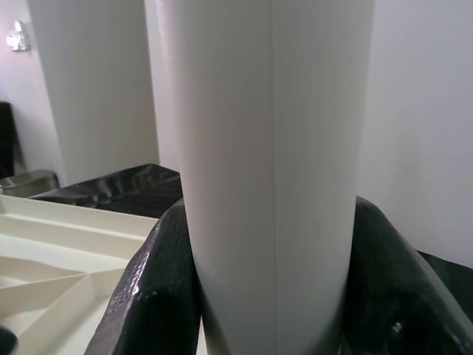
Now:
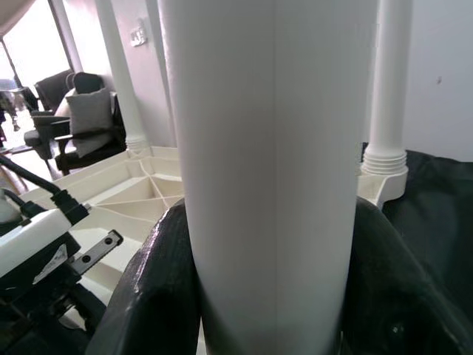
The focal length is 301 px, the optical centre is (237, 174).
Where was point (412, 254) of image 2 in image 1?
on the gripper
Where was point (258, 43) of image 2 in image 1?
out of view
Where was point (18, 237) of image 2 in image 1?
out of view
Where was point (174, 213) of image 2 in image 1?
on the gripper
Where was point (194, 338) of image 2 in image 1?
on the gripper
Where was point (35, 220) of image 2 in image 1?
out of view
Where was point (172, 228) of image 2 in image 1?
on the gripper
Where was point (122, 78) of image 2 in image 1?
out of view
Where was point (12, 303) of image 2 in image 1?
out of view
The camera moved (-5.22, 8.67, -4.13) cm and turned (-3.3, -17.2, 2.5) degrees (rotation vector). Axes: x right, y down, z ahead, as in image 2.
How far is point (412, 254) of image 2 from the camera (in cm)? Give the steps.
Match in image 1: it moves with the camera, so can't triangulate
Depth by eye ≈ 5.7 cm
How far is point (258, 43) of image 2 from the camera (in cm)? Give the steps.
Match in image 1: out of view, so can't triangulate
Depth by eye ≈ 5.2 cm
